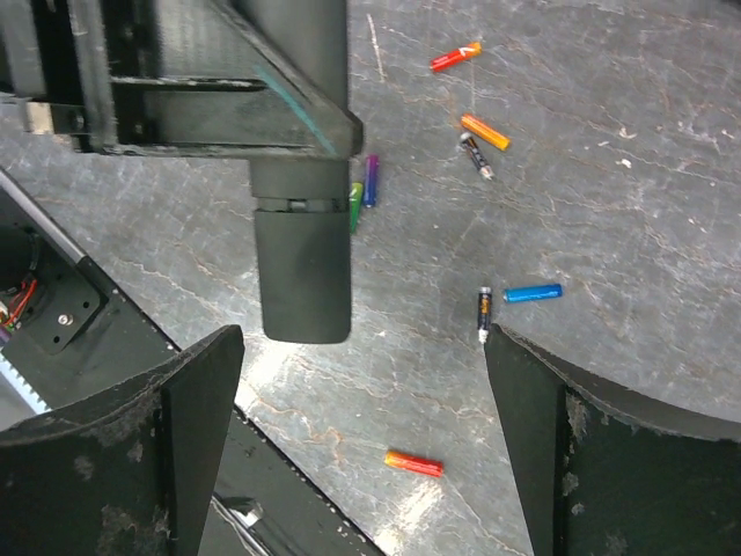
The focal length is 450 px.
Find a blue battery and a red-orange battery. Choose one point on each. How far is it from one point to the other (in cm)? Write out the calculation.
Blue battery: pixel (551, 290), depth ≈ 33.8 cm
Red-orange battery: pixel (397, 460), depth ≈ 33.9 cm
Difference in the image plane ≈ 17.2 cm
Depth difference = 33.9 - 33.8 = 0.1 cm
Total distance = √(difference in the image plane² + depth difference²) = √(17.2² + 0.1²) = 17.2 cm
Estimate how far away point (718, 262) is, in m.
0.332
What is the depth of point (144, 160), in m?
0.420
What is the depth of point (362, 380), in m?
0.360
